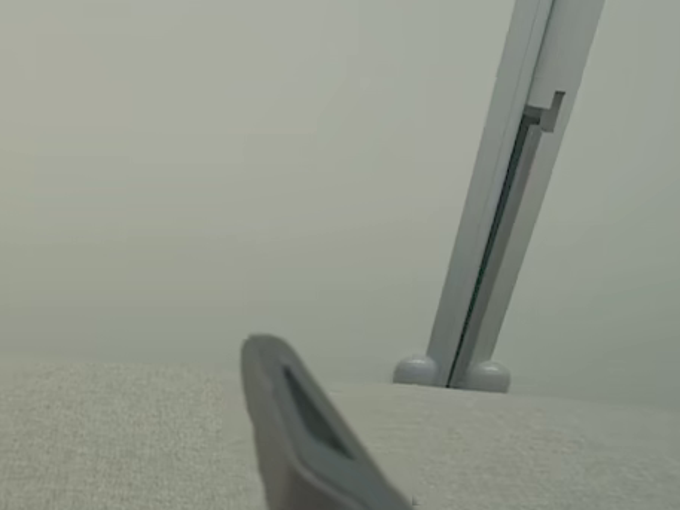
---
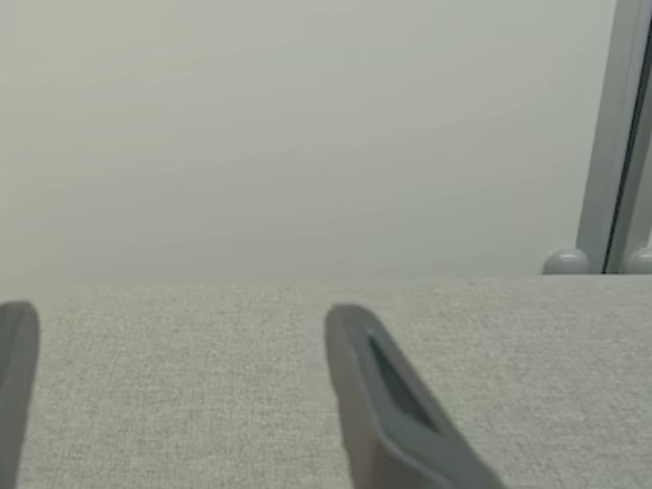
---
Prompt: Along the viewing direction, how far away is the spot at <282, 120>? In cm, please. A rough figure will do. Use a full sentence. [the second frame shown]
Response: The range from the camera to the spot at <282, 120> is 67 centimetres.

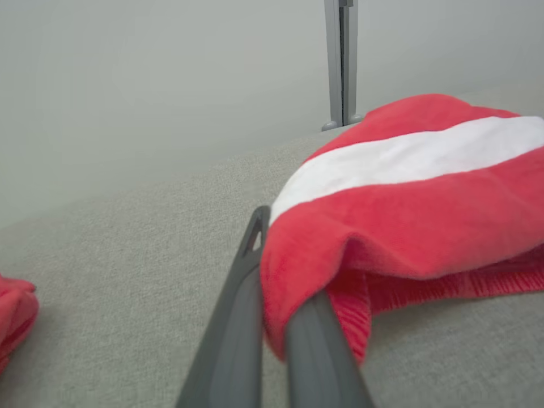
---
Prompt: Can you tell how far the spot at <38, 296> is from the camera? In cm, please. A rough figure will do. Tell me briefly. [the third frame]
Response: The depth at the spot at <38, 296> is 22 centimetres.

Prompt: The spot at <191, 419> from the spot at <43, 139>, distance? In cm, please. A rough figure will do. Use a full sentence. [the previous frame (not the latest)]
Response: As the crow flies, the spot at <191, 419> to the spot at <43, 139> is 45 centimetres.

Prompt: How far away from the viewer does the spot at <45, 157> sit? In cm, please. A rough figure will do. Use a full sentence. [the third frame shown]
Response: The spot at <45, 157> appears at a camera distance of 57 centimetres.

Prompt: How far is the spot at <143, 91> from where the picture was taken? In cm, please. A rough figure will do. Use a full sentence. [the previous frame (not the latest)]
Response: The camera sees the spot at <143, 91> at a depth of 65 centimetres.

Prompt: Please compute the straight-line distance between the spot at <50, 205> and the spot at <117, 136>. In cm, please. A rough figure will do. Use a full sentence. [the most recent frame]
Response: Going straight from the spot at <50, 205> to the spot at <117, 136> covers 24 centimetres.

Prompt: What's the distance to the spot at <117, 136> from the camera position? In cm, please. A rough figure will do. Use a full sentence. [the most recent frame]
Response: The distance from the camera to the spot at <117, 136> is 57 centimetres.

